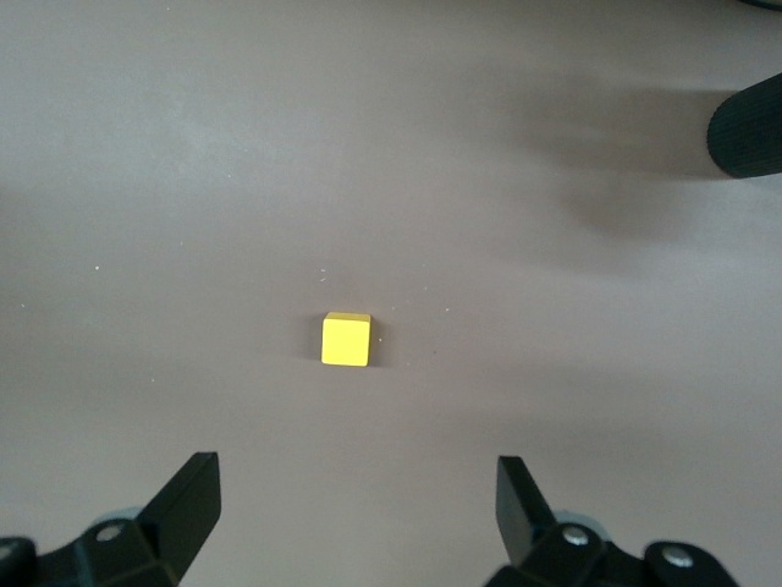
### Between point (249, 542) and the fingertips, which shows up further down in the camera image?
point (249, 542)

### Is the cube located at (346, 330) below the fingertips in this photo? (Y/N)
N

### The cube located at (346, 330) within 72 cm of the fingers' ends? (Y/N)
Y

